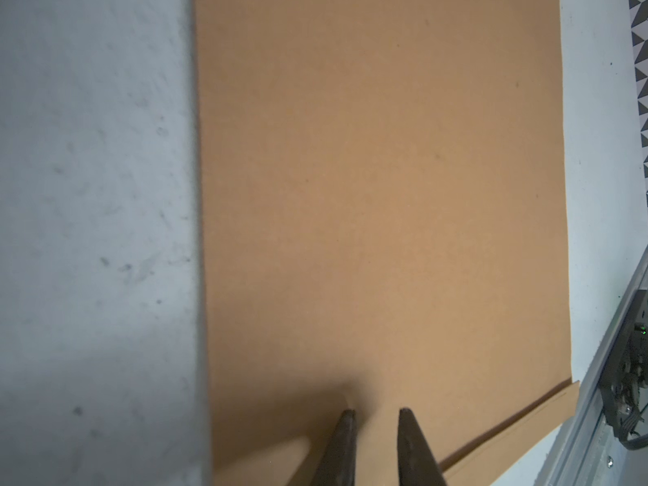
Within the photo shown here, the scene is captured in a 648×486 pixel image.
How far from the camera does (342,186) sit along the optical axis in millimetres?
99

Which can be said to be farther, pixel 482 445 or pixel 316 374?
pixel 482 445

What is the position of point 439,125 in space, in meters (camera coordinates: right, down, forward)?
(0.055, -0.052, 0.126)

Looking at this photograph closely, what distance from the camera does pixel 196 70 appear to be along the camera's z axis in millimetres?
80

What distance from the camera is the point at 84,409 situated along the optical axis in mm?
66

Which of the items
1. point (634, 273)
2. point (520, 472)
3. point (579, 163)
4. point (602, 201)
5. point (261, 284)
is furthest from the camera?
point (634, 273)

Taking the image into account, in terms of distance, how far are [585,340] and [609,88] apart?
275mm

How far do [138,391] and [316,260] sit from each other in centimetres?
5.5

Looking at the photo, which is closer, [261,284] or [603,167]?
[261,284]

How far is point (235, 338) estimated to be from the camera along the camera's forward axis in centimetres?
8.2

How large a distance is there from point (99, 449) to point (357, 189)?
0.095m

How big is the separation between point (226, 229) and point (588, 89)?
363mm

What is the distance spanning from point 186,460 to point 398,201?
4.07 inches

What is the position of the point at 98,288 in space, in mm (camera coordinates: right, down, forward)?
(-50, 10, 68)

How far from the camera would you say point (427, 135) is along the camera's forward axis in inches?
4.80

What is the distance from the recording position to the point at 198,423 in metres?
0.076

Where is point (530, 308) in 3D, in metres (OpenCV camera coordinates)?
(0.139, 0.041, 0.168)

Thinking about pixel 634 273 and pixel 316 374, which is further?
pixel 634 273

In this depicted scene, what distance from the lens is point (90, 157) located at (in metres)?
0.069

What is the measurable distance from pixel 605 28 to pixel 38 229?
48.9 centimetres

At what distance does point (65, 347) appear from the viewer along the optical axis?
65mm

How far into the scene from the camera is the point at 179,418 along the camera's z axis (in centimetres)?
7.4

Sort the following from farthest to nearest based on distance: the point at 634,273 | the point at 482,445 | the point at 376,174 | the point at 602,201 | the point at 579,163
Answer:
the point at 634,273 → the point at 602,201 → the point at 579,163 → the point at 482,445 → the point at 376,174
